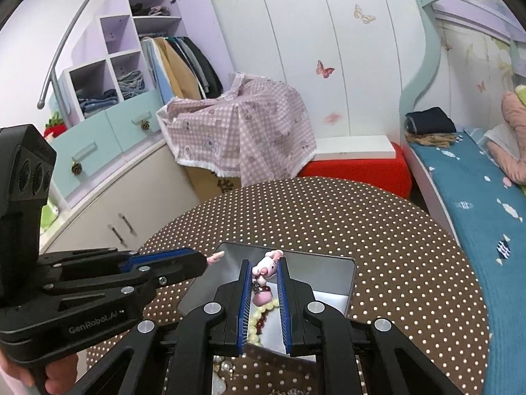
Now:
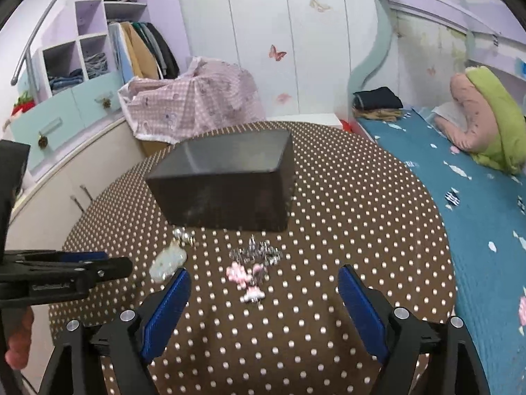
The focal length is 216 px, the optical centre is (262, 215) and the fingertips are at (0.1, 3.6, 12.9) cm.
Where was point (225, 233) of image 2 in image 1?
[266, 368]
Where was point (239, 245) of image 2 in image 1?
[280, 387]
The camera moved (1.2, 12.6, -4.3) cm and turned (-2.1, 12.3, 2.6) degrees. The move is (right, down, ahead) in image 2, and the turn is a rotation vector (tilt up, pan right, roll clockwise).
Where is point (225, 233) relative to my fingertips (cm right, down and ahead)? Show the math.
Same point in image 1: (266, 368)
Lens distortion: too large to triangulate
Depth ≈ 21.9 cm
Right of the camera = (x - centre x) × depth / focal length = (225 - 262) × 21.9 / 216 = -3.8 cm
Down from the camera = (y - centre y) × depth / focal length = (233 - 215) × 21.9 / 216 = 1.8 cm
Offset = (right, down, depth) - fingertips = (-3.8, 1.8, 21.9) - (0.1, 3.6, 12.9) = (-3.9, -1.8, 9.0) cm
Between the fingers? no
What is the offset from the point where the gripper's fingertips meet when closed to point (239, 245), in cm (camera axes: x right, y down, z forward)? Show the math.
Same point in image 1: (280, 387)
Lens distortion: too large to triangulate
Depth ≈ 20.4 cm
Right of the camera = (x - centre x) × depth / focal length = (239 - 262) × 20.4 / 216 = -2.2 cm
Down from the camera = (y - centre y) × depth / focal length = (245 - 215) × 20.4 / 216 = 2.8 cm
Offset = (right, down, depth) - fingertips = (-2.2, 2.8, 20.4) - (0.1, 3.6, 12.9) = (-2.3, -0.8, 7.5) cm
Between the fingers? no
